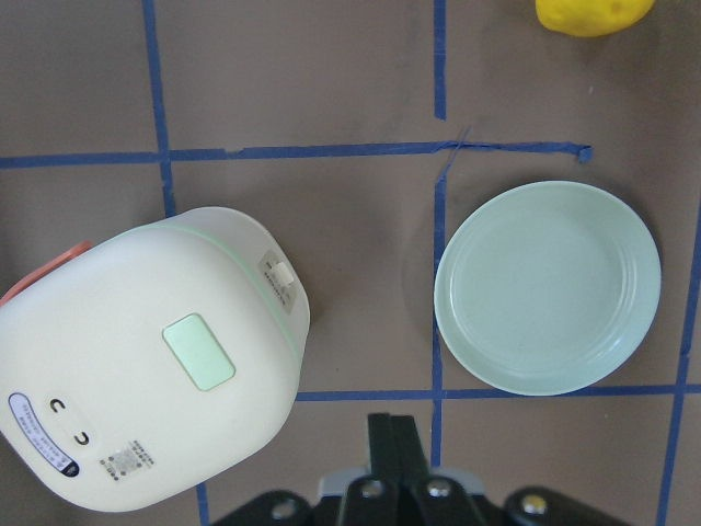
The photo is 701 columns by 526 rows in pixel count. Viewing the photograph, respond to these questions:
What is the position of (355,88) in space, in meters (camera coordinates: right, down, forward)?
(-0.001, -0.147, 0.436)

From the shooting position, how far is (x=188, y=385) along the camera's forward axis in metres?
0.30

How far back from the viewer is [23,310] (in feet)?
0.96

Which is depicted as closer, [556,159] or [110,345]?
[110,345]

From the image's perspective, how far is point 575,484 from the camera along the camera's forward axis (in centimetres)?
52.3

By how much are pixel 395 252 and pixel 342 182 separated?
8.1cm

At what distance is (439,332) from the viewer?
487mm

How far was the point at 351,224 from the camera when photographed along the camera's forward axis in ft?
1.52

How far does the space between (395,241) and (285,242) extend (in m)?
0.10

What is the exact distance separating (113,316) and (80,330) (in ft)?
0.07

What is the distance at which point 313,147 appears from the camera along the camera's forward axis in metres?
0.45

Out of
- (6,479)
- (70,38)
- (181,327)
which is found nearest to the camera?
(181,327)

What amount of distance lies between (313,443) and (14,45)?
1.492 ft

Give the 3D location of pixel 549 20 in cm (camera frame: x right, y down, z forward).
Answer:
(15.1, -18.8, 39.5)

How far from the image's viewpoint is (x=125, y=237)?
0.996 ft

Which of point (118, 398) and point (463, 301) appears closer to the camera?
point (118, 398)

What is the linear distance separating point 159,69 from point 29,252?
21.3 cm

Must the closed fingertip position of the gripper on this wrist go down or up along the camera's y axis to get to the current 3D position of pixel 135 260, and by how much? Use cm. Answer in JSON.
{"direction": "up", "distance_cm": 6.0}

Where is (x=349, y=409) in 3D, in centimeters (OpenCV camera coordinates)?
(-0.7, 15.0, 50.7)

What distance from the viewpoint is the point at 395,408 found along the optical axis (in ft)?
1.66

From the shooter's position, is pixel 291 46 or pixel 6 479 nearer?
pixel 291 46

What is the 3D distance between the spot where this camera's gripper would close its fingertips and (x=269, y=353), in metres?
0.16

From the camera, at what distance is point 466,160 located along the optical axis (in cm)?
44.9

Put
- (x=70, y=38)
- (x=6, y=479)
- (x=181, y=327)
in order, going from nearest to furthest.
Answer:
(x=181, y=327) → (x=70, y=38) → (x=6, y=479)

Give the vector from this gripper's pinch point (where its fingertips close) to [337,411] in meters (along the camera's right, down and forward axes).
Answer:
(-0.030, 0.092, 0.348)

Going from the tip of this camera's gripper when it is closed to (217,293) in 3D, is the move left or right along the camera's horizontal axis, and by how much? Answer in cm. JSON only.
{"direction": "left", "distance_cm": 9.2}

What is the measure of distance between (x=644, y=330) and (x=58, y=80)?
563 mm
